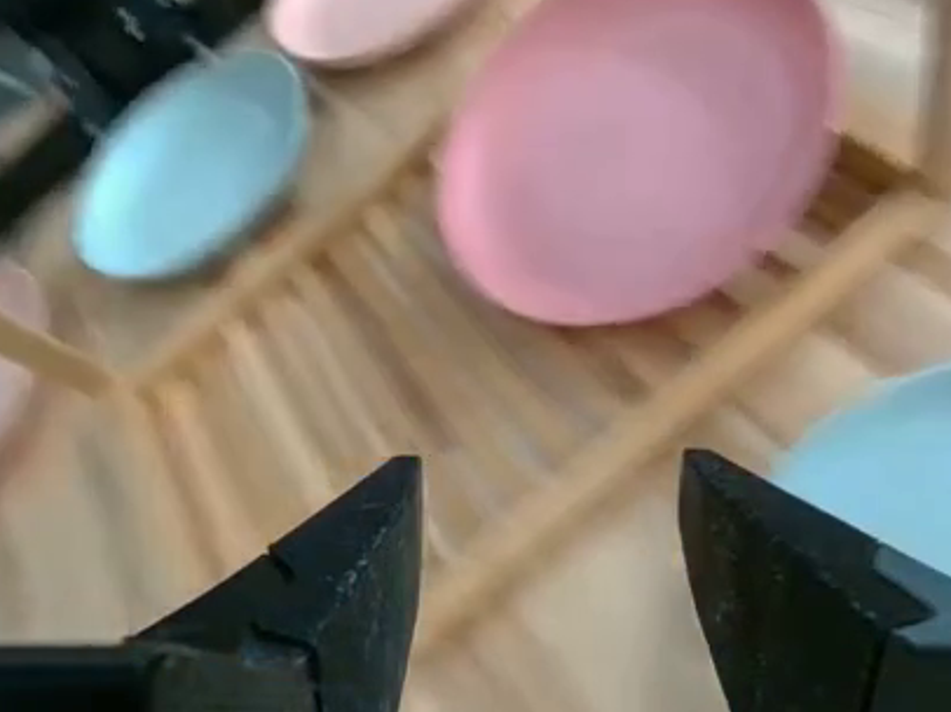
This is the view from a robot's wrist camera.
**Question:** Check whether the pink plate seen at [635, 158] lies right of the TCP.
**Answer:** yes

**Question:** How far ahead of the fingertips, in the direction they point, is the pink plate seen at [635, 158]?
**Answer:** 27.2 centimeters

